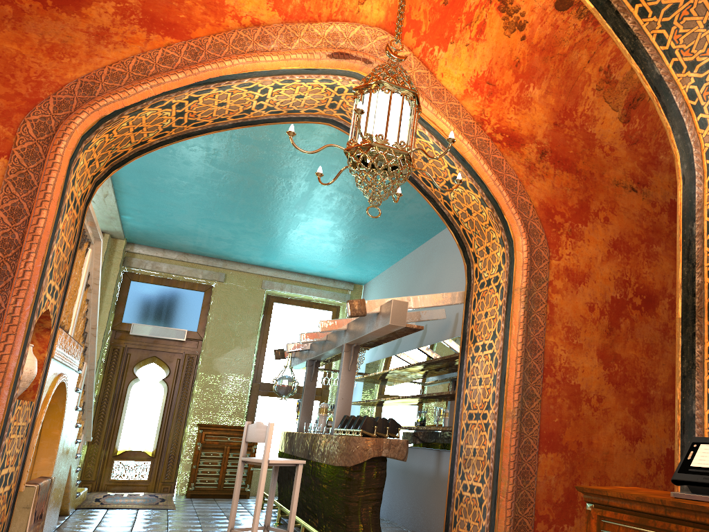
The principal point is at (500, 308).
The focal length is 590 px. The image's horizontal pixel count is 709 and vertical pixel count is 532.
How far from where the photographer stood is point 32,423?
14.7 feet

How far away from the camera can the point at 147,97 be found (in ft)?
14.2

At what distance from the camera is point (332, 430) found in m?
7.07

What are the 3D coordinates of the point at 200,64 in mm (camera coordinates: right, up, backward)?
(-2270, 1839, -4456)

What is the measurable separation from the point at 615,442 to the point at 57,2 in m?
5.81

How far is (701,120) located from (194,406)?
1048 centimetres

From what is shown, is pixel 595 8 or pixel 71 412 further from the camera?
pixel 71 412

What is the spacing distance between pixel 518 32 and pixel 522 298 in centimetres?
249

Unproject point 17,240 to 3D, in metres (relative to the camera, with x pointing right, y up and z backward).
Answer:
(-3.09, 0.44, -3.80)

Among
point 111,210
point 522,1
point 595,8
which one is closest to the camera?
point 595,8

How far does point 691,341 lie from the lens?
11.6 ft

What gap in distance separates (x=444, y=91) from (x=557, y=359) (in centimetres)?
274

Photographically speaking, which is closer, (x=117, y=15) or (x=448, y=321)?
(x=117, y=15)

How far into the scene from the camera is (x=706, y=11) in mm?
3329

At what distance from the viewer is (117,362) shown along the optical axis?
10.6 meters

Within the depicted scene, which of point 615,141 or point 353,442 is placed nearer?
point 353,442

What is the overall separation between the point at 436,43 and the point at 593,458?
4.17m

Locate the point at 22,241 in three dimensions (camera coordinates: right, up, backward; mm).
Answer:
(-3067, 431, -3805)

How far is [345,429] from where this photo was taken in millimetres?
6238

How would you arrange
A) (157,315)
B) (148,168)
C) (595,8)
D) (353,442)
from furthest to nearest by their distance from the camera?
(157,315), (148,168), (353,442), (595,8)

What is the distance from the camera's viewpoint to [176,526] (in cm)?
737

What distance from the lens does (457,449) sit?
20.0 ft

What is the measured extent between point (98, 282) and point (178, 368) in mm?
5207
